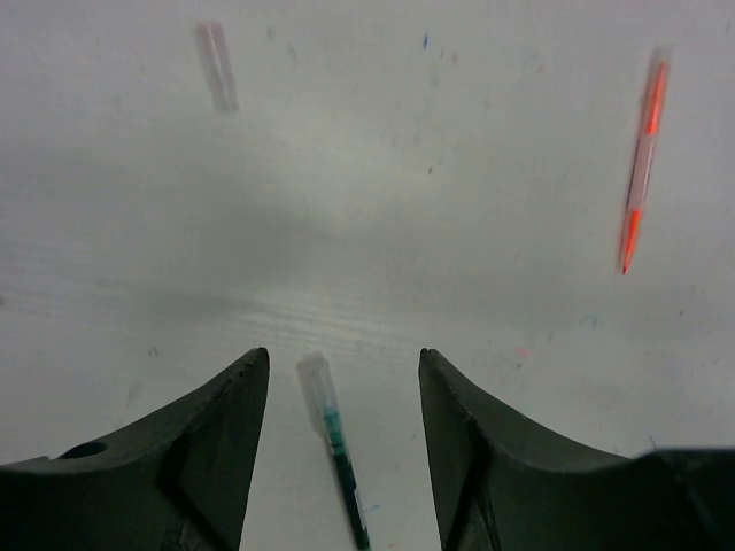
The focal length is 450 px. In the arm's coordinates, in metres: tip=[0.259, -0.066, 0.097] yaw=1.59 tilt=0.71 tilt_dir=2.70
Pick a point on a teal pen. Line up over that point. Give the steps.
Teal pen: pixel (325, 396)
Going straight down, the gripper lands at: (295, 291)
Gap right in the picture ≈ 0.015 m
Gap up in the picture ≈ -0.061 m
Picture right, in the arm's axes = (cos(yaw), sin(yaw)) = (cos(1.59), sin(1.59)) = (-0.019, 1.000)
Picture up, in the arm's axes = (-sin(yaw), cos(yaw)) = (-1.000, -0.019)
Move = gap right × picture right + gap up × picture up = 0.015 × (-0.019, 1.000) + (-0.061) × (-1.000, -0.019) = (0.061, 0.016) m
New position = tip + move = (0.259, -0.066) + (0.061, 0.016) = (0.320, -0.050) m
Length of the move = √(0.061² + 0.016²) = 0.063 m
Lined up before the move (within 0.02 m)? 0.063 ≥ 0.02, so no
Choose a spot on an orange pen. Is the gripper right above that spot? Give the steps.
Orange pen: pixel (659, 68)
Going straight down, the gripper lands at: (295, 291)
Gap right in the picture ≈ 0.242 m
Gap up in the picture ≈ 0.128 m
Picture right, in the arm's axes = (cos(yaw), sin(yaw)) = (cos(1.59), sin(1.59)) = (-0.019, 1.000)
Picture up, in the arm's axes = (-sin(yaw), cos(yaw)) = (-1.000, -0.019)
Move = gap right × picture right + gap up × picture up = 0.242 × (-0.019, 1.000) + 0.128 × (-1.000, -0.019) = (-0.133, 0.240) m
New position = tip + move = (0.259, -0.066) + (-0.133, 0.240) = (0.126, 0.174) m
Length of the move = √((-0.133)² + 0.240²) = 0.274 m
Lined up (within 0.02 m)? 0.274 ≥ 0.02, so no
